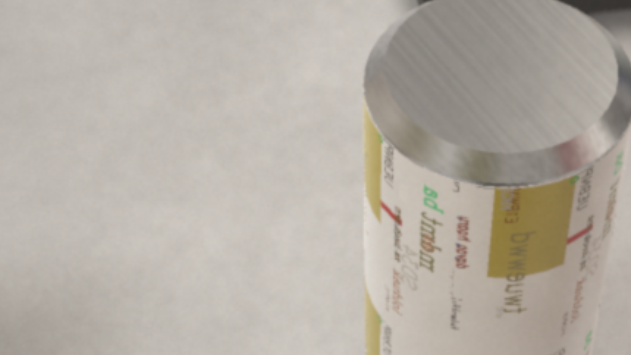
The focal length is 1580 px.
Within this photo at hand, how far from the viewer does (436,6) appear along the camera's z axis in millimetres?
318

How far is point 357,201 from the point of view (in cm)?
46.0

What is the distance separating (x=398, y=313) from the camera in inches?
13.29

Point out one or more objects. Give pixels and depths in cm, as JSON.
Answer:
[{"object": "can", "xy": [487, 239], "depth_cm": 30.5}]

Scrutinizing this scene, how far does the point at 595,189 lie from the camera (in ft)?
0.994

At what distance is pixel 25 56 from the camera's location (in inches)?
19.82

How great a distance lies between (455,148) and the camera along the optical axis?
0.963ft

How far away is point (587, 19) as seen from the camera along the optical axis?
0.314 m
